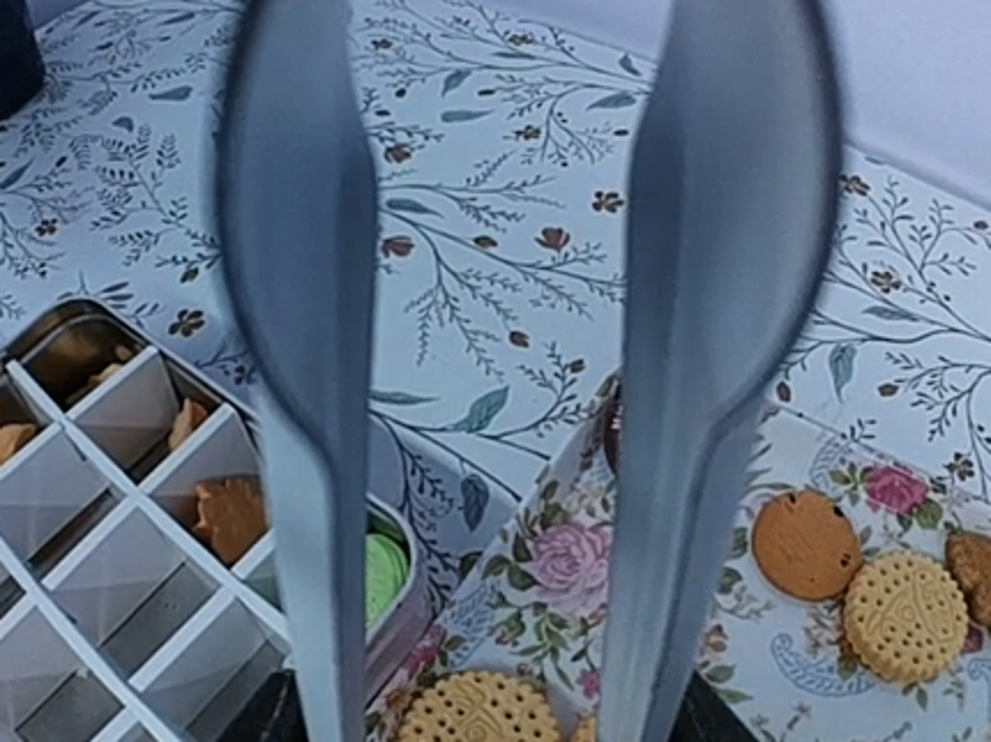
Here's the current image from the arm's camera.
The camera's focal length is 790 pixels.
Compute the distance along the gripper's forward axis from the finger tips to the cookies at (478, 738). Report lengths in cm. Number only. 7.1
